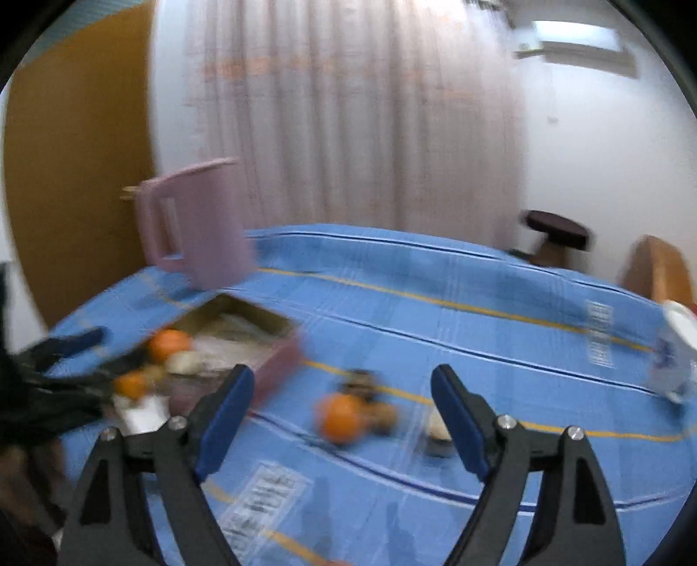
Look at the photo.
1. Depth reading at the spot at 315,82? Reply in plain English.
Roughly 86.3 cm from the viewpoint.
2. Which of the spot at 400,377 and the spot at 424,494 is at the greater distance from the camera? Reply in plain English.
I think the spot at 400,377.
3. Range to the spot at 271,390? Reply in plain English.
I'd estimate 23.2 cm.
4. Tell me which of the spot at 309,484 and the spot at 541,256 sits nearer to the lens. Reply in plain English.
The spot at 309,484 is closer.
